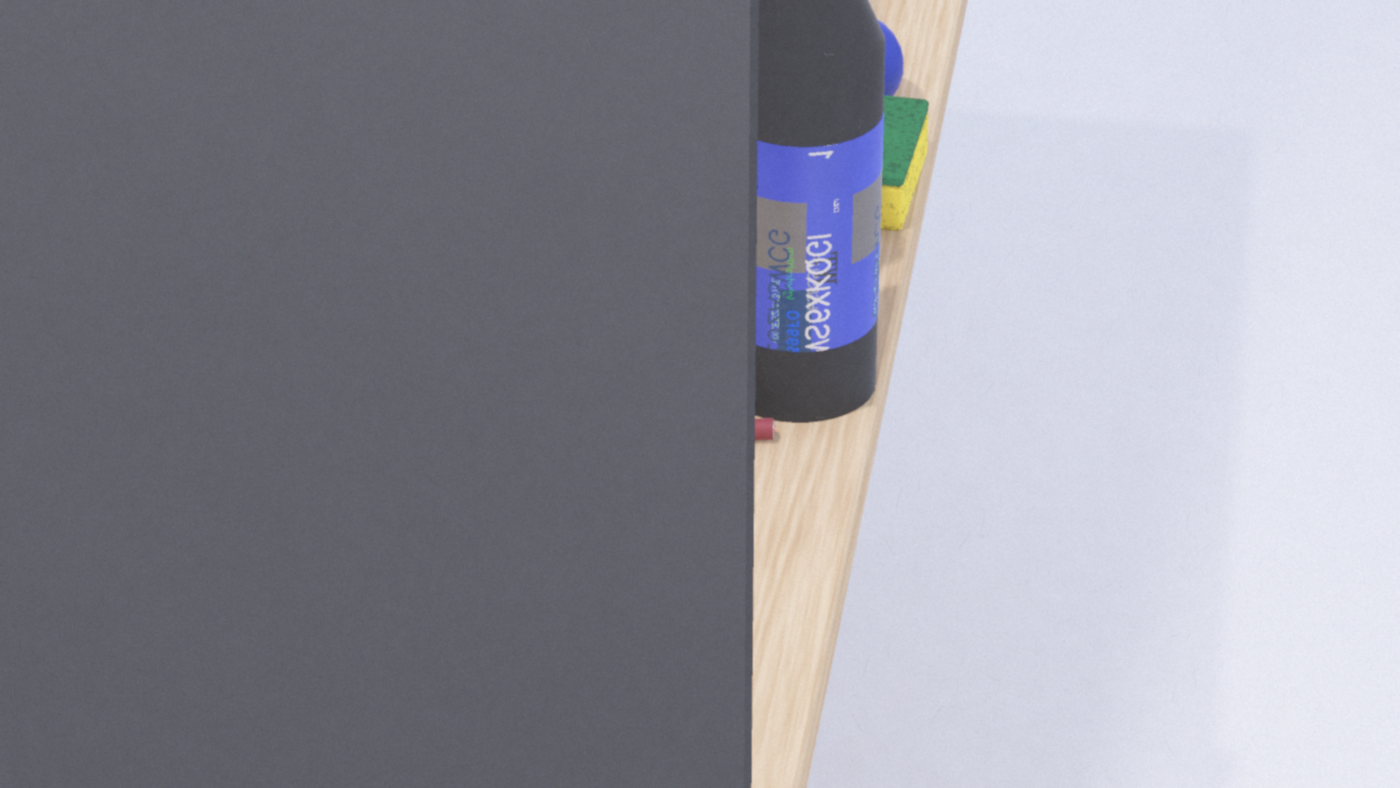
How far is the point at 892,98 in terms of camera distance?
2.090 meters

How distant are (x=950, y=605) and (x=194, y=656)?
1494 mm

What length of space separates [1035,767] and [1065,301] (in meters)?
0.618

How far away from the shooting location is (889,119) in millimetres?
2070

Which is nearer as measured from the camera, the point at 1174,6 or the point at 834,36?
the point at 834,36

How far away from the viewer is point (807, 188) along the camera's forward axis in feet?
5.936

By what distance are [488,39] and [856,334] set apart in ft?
2.245

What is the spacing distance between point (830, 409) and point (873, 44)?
0.188 meters

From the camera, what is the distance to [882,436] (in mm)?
2982

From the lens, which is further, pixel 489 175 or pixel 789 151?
pixel 789 151

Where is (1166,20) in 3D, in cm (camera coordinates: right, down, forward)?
(42.7, -34.2, 358.0)

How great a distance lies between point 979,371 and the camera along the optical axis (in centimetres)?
306.2

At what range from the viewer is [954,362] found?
3.073 m

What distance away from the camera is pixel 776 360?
1.861 meters

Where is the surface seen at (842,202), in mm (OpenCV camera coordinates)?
(66, -89, 1819)

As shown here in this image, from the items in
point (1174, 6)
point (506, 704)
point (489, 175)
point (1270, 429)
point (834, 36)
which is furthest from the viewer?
point (1174, 6)

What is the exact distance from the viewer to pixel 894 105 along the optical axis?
6.835ft

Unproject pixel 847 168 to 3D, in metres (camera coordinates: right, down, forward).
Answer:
(0.068, -0.104, 1.810)

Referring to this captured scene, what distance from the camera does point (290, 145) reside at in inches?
48.38

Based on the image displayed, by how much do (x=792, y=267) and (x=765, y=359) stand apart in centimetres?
5.4

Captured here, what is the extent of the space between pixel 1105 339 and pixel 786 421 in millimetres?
1258

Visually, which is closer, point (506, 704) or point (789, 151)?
point (506, 704)

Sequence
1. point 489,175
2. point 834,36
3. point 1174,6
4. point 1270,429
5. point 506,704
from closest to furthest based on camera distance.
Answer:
point 489,175, point 506,704, point 834,36, point 1270,429, point 1174,6
